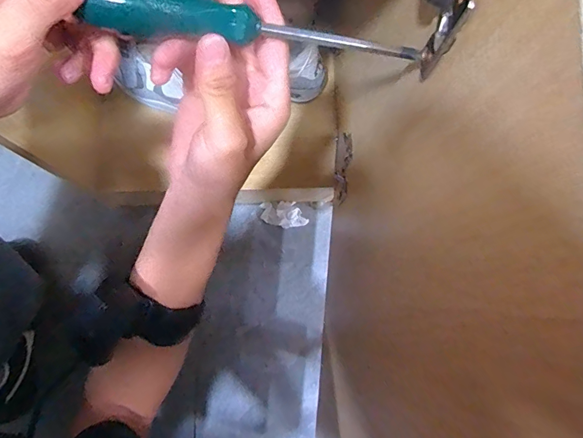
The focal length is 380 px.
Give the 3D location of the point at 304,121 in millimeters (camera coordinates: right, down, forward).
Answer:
(21, -161, 626)

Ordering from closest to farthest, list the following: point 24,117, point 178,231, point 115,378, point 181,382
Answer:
point 178,231, point 115,378, point 24,117, point 181,382

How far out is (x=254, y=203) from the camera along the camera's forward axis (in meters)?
0.688

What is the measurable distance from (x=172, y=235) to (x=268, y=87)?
132 mm

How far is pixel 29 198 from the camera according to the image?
0.680 meters

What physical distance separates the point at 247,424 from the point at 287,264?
0.866ft

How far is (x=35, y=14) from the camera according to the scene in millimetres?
178

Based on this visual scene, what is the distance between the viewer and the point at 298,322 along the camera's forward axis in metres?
0.651

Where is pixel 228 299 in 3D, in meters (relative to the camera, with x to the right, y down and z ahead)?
(-0.109, 0.140, 0.663)

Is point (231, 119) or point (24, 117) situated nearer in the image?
point (231, 119)

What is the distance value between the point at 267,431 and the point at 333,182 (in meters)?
0.411

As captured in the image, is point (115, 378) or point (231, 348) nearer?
point (115, 378)

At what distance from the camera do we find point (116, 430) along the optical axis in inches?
11.75

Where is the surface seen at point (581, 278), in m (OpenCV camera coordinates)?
(0.078, 0.016, 0.104)

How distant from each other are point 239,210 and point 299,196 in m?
0.109

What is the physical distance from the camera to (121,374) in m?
0.346

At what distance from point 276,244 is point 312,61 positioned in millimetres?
309

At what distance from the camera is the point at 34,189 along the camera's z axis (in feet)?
2.240

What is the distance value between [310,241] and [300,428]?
305mm

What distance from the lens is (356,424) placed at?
37.1 cm

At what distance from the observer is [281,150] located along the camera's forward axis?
0.603 metres

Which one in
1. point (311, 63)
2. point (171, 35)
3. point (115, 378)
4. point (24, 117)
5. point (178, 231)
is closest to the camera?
point (171, 35)

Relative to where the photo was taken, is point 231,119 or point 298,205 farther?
point 298,205
